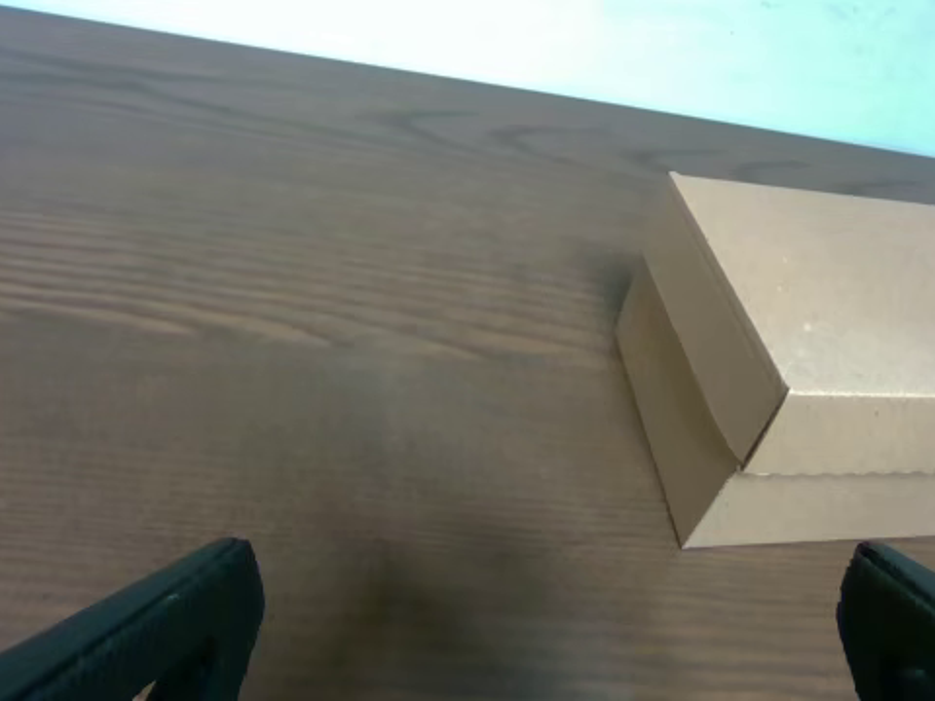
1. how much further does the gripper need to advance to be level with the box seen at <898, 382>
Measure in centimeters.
11.0
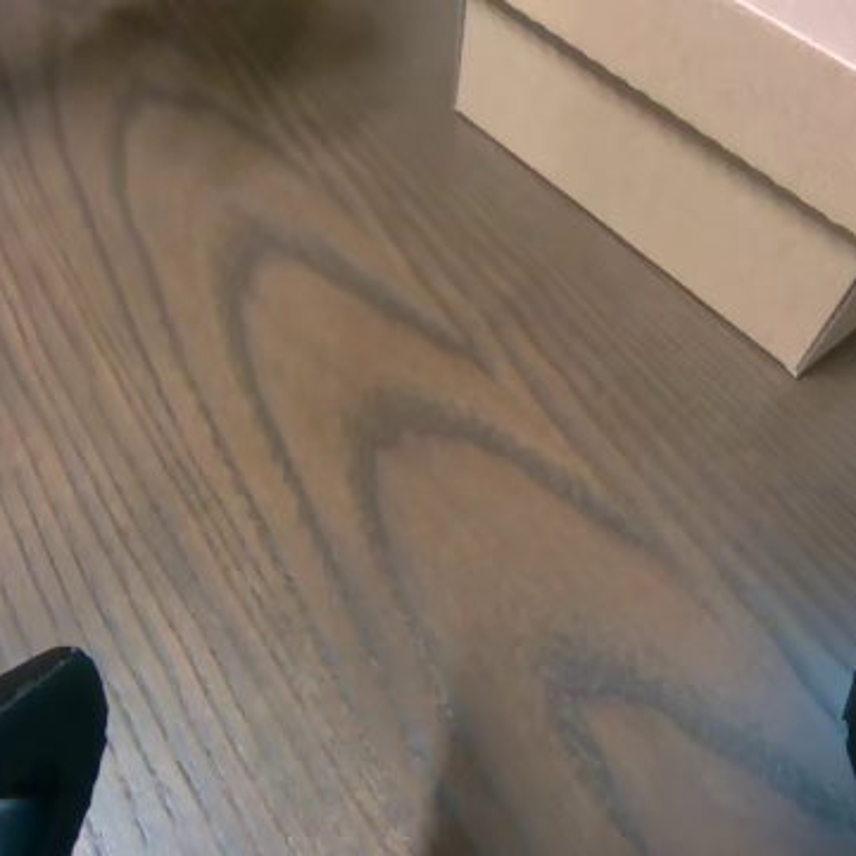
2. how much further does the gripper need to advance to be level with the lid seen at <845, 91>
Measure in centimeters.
15.2
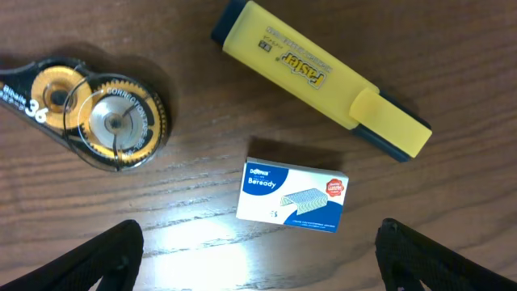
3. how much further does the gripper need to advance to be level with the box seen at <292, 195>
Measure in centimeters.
3.6
